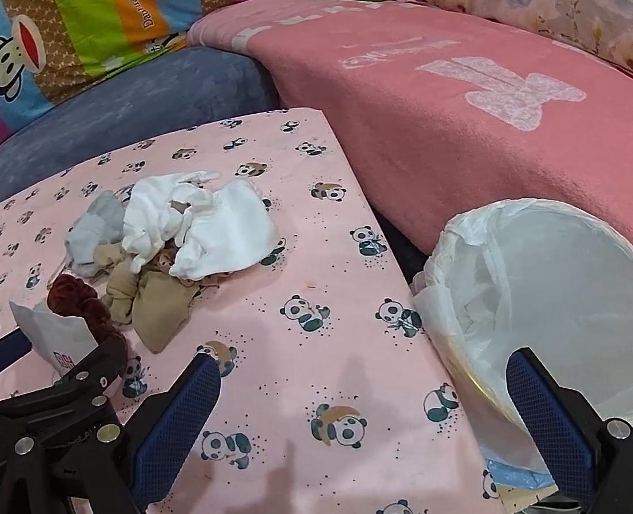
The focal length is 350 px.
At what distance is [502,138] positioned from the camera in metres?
0.349

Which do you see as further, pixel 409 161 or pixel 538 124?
pixel 409 161

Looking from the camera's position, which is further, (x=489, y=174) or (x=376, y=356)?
(x=489, y=174)

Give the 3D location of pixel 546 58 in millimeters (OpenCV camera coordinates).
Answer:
(471, -433, 549)

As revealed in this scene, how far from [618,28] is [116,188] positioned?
3.601ft

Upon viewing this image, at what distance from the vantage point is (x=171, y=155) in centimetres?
43.8

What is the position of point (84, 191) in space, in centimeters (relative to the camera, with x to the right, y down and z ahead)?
(-32.9, -9.0, 41.4)

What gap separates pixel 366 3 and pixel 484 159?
0.786 meters

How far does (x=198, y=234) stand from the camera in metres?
0.260

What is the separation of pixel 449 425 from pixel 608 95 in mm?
655

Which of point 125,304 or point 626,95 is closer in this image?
point 125,304

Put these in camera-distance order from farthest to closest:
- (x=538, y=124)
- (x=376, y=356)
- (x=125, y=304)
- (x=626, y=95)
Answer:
(x=626, y=95) → (x=538, y=124) → (x=125, y=304) → (x=376, y=356)

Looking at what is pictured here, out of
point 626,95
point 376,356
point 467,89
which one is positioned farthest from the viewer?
point 626,95

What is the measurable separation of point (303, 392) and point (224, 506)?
3.77 inches

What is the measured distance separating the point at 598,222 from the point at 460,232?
16.8 centimetres

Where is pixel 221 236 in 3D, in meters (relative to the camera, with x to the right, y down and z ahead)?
(-0.073, -0.016, 0.263)

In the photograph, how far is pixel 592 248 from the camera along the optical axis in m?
0.293

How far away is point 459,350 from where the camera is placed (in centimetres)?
21.4

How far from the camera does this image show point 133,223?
27.9cm

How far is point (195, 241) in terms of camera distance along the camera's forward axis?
0.258 metres

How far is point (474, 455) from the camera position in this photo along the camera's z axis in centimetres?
18.1

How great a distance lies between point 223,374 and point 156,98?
65.0 cm

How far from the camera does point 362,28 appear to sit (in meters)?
0.647
